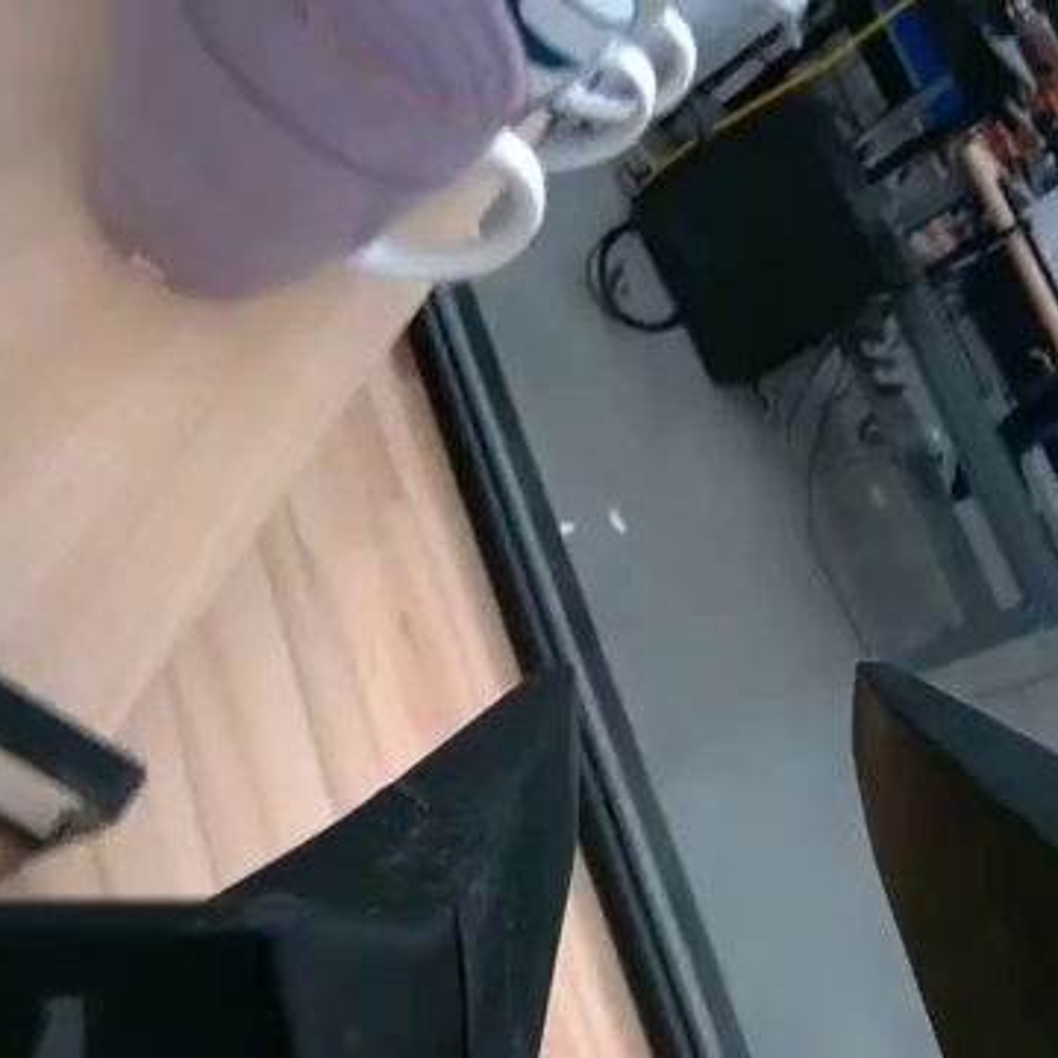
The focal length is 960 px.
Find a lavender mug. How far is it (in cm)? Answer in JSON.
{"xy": [301, 113], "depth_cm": 21.1}
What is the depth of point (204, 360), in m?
0.270
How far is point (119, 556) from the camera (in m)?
0.229
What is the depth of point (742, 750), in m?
2.168
